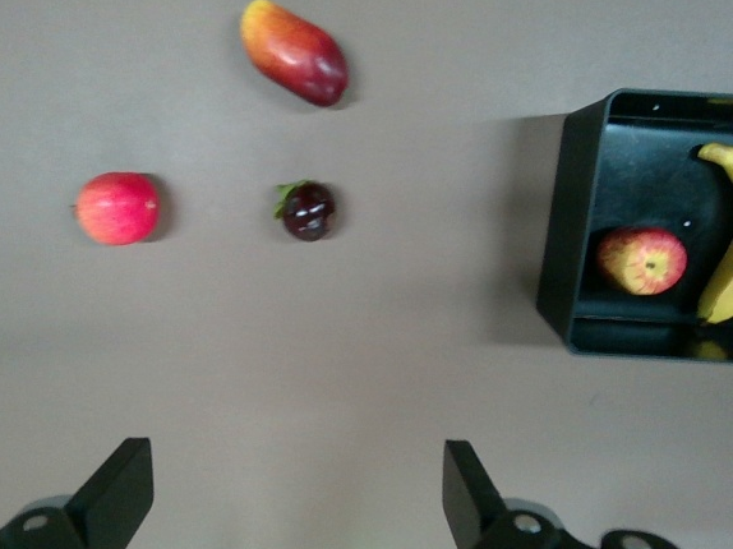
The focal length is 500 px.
By how much should the gripper move forward to bring its tips level with the oval red-yellow mango at column 295, row 51? Report lengths in inches. Answer in JSON. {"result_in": 12.5}
How far is the small dark purple fruit at column 307, row 210 displaced vertically from the end effector's aim, in the end effector frame? Report lengths in inches. Answer in JSON. Positive means down. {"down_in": -4.0}
How far is the plain pinkish-red round fruit at column 116, row 207 from my fingertips? Report lengths in inches. Answer in JSON. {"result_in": 15.8}
How much space is there between your fingertips and the tray at column 561, row 234? Report lengths in inches. Answer in JSON. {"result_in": 17.2}
What vertical offset, in the gripper frame, lies between the oval red-yellow mango at column 295, row 51 and the gripper's approach axis? Report lengths in inches. Answer in JSON. Count down as positive. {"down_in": -9.7}
